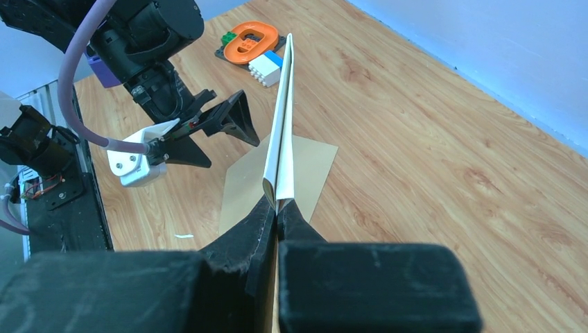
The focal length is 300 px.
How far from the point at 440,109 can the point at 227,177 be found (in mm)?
406

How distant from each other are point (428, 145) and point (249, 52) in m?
0.427

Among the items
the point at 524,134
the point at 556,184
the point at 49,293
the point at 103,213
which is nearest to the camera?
the point at 49,293

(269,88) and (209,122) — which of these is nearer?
(209,122)

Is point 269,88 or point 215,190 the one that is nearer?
point 215,190

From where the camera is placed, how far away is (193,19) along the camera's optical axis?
28.9 cm

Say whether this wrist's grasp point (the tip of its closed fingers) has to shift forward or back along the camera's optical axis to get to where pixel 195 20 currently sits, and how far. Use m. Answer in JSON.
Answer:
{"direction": "forward", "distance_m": 0.141}

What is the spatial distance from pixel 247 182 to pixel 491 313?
389 millimetres

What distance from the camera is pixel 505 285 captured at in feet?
1.248

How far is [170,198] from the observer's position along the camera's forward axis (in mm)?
523

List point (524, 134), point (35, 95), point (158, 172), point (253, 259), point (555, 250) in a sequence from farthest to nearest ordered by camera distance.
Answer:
point (35, 95)
point (524, 134)
point (555, 250)
point (158, 172)
point (253, 259)

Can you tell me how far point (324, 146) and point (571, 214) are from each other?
370 mm

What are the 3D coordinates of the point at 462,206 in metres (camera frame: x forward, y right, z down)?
(0.443, 0.257, 0.062)

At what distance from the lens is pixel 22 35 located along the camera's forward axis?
66.7 cm

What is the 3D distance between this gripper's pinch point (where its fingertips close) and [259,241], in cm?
6.2

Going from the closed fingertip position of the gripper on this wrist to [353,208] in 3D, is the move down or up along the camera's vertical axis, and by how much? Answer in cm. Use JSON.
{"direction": "down", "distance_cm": 5.0}

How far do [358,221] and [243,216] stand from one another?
182mm

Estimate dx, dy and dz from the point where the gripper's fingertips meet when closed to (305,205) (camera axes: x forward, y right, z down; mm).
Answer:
(330, 29, 48)

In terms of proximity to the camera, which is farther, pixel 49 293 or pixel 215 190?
pixel 215 190

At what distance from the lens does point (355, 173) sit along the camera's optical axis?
0.499 m

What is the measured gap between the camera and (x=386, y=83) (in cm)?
59.8

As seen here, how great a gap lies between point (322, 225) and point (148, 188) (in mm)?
323

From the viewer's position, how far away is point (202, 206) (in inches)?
19.91

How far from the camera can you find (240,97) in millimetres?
386

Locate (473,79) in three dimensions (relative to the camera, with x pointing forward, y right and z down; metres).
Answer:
(0.575, 0.355, -0.166)

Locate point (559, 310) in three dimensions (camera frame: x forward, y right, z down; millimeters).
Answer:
(359, 326, 177)

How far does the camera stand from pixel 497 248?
406mm
